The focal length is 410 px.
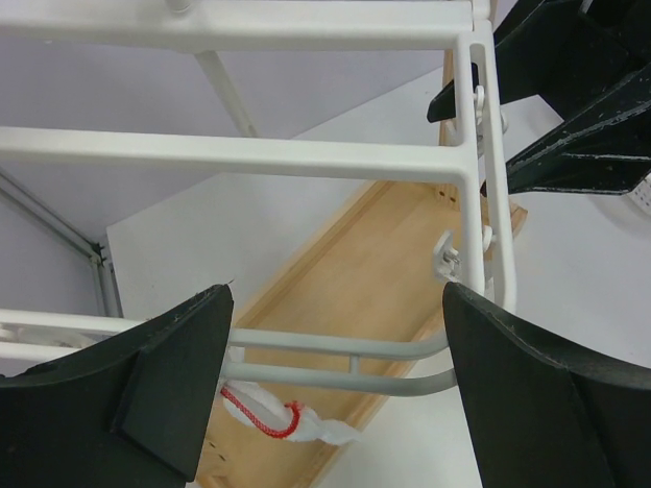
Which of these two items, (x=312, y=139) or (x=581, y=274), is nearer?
(x=581, y=274)

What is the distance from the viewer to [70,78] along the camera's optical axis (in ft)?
1.90

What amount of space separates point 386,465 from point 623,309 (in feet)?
1.26

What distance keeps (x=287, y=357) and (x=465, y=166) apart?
1.593ft

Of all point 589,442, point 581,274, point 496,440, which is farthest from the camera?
point 581,274

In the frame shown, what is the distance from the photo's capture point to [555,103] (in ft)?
0.80

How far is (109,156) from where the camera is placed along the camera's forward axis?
0.18 m

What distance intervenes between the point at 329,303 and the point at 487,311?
524mm

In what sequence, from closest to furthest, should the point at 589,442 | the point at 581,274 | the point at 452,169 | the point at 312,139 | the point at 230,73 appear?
the point at 589,442
the point at 452,169
the point at 581,274
the point at 230,73
the point at 312,139

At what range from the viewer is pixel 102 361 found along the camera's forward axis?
81mm

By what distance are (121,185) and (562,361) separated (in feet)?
2.62

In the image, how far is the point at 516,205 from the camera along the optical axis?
604 mm

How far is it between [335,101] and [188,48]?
0.63 meters

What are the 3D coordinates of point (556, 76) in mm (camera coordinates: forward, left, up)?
(236, -137, 99)

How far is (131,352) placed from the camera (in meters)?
0.09

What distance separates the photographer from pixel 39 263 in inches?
25.78

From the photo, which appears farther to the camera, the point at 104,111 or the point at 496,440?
the point at 104,111

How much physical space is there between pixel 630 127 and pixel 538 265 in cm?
46.0

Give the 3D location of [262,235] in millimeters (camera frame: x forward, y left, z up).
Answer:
(727, 112, 16)

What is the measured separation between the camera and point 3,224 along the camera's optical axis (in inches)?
24.32

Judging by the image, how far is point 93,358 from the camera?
0.271 ft

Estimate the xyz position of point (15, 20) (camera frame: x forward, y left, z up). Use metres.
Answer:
(0.216, 0.163, 0.118)

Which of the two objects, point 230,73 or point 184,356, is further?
point 230,73
